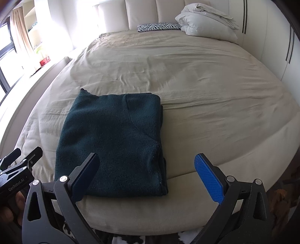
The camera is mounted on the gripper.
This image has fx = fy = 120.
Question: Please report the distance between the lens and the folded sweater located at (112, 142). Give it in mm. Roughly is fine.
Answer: 217

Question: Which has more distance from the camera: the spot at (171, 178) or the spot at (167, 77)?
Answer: spot at (167, 77)

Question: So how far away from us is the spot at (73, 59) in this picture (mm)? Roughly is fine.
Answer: 744

